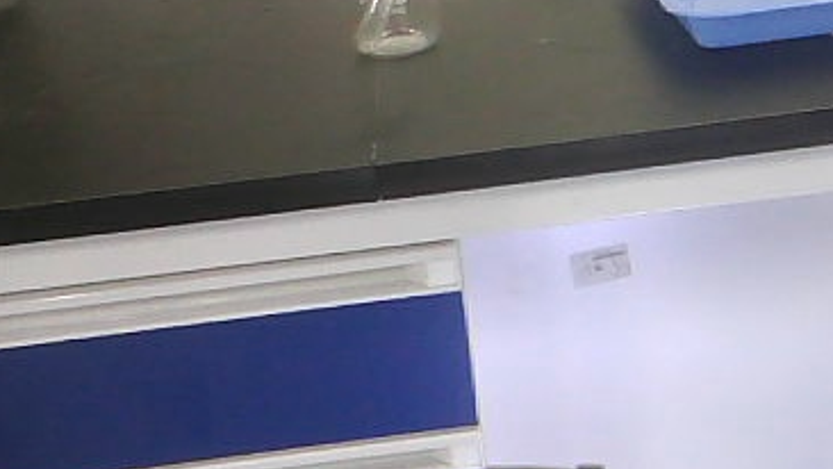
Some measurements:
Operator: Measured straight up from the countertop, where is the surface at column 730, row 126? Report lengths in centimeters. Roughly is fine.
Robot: 0cm
